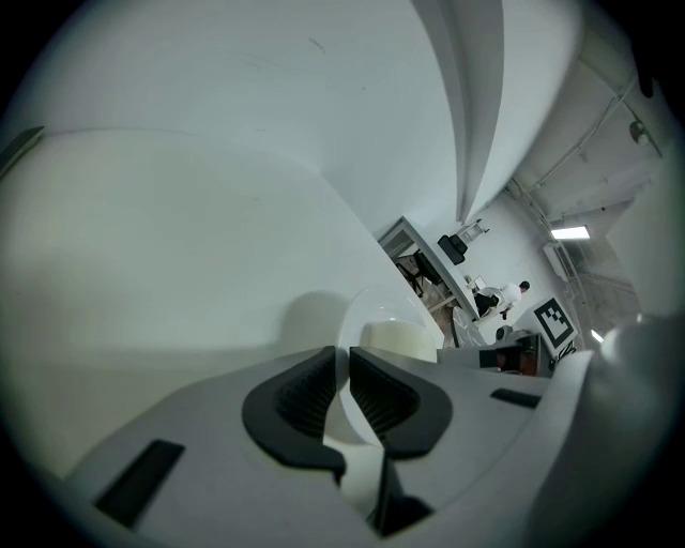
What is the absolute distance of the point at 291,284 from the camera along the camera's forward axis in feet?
0.535

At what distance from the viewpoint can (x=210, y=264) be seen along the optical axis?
0.117m

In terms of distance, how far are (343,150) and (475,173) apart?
1406 millimetres

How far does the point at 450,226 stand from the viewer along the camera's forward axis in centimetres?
316.2

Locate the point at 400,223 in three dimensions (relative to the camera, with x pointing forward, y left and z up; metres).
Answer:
(1.281, -0.486, 0.391)

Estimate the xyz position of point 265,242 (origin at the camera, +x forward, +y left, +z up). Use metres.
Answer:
(0.173, 0.088, 0.031)

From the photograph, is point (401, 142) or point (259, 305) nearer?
point (259, 305)

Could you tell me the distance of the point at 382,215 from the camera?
1.043 meters

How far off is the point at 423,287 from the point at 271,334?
10.572 feet

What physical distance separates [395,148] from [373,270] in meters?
0.588

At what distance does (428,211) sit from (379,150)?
1269mm

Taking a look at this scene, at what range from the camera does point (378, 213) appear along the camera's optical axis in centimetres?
98.7

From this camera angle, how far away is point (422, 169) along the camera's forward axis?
0.796m

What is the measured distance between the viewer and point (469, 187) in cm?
144.5

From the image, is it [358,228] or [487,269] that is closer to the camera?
[358,228]

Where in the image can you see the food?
(401, 341)

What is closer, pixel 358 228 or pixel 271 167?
pixel 271 167

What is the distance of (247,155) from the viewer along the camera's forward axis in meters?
0.261
